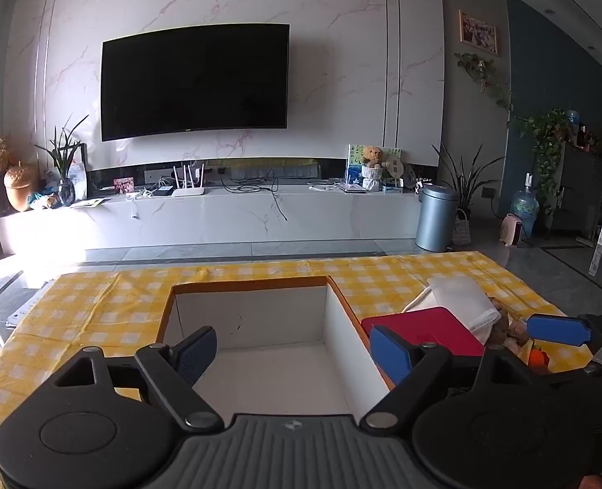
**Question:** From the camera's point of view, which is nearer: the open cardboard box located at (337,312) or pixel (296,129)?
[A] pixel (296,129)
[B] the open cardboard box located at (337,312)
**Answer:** B

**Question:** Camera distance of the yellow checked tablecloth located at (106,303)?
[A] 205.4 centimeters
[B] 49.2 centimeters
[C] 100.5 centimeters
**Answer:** B

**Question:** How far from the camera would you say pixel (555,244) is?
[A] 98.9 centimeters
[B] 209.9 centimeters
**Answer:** B

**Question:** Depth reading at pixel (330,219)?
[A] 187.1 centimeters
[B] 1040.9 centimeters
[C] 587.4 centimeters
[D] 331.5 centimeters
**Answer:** A

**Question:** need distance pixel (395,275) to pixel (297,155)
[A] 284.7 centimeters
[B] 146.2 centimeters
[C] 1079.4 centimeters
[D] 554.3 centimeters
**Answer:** B

